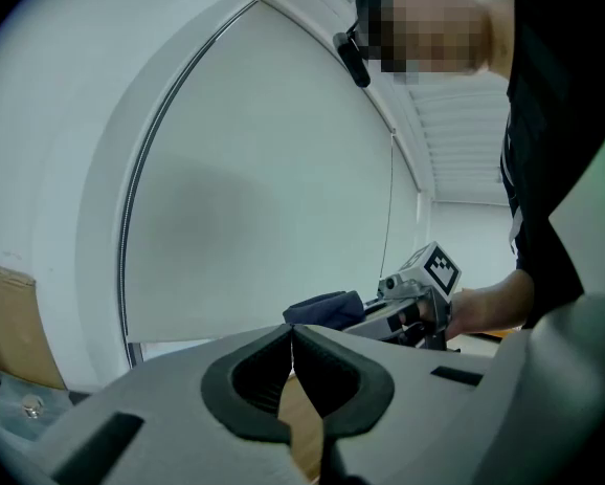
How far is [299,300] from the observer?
2.323ft

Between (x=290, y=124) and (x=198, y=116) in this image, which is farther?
(x=290, y=124)

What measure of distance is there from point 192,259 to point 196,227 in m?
0.096

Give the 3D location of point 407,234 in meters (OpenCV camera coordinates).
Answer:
(1.459, -0.122, 1.995)

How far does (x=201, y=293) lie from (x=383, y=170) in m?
1.650

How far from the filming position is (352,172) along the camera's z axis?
0.956 m

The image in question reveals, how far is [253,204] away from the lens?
1.754 feet

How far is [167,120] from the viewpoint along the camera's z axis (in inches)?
12.24

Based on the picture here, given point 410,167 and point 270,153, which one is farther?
point 410,167

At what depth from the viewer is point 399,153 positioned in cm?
176.9

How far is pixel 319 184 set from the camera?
75.6 cm

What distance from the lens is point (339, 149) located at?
863 millimetres

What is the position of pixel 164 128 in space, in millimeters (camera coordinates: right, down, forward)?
(-400, -347, 310)

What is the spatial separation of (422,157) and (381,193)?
1827mm

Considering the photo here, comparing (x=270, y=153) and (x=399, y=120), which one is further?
(x=399, y=120)

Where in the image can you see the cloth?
[321, 308]

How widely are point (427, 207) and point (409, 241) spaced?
1436mm

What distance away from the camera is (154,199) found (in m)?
0.324
